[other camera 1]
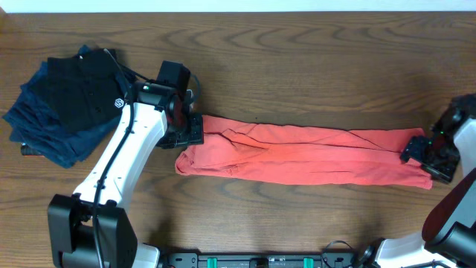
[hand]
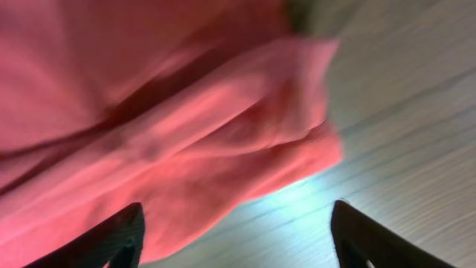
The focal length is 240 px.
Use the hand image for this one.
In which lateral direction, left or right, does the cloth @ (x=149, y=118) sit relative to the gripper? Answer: left
